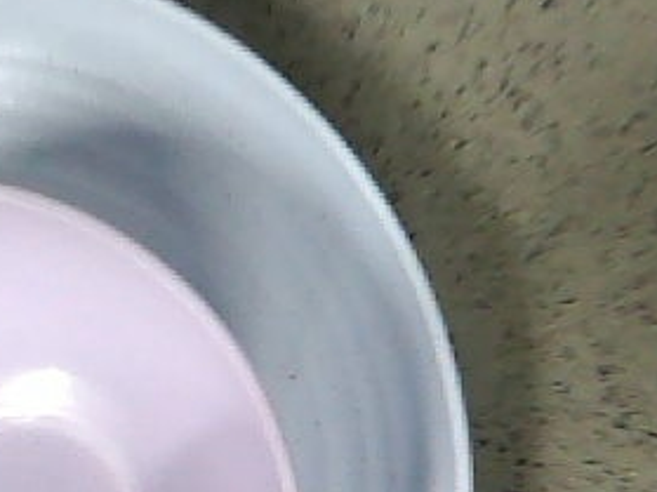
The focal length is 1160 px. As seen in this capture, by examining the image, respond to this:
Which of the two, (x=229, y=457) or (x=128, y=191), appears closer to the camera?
(x=229, y=457)

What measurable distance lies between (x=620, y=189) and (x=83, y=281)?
11.3cm

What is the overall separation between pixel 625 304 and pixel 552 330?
0.64 inches

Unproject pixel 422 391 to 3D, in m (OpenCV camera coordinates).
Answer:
(0.018, 0.028, 0.222)

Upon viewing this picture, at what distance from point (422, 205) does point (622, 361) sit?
0.178 feet

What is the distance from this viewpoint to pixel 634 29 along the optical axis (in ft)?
0.832

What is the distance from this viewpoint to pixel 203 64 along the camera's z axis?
234 millimetres

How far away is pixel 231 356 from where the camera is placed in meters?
0.191

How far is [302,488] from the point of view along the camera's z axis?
0.231 meters

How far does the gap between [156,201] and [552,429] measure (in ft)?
0.314

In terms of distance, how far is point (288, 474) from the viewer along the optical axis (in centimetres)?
18.5

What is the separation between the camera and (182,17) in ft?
0.759

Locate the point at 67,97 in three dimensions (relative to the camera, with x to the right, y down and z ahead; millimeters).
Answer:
(-54, -30, 248)

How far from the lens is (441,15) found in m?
0.259

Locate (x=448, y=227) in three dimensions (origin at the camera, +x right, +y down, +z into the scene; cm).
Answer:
(2.6, -0.4, 25.2)

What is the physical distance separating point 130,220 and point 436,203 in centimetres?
6.5

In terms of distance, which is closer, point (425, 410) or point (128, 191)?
point (425, 410)

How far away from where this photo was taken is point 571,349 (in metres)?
0.245

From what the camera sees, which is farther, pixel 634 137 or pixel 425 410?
pixel 634 137

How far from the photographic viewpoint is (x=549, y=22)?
25.6 centimetres

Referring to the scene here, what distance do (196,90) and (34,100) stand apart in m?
0.037
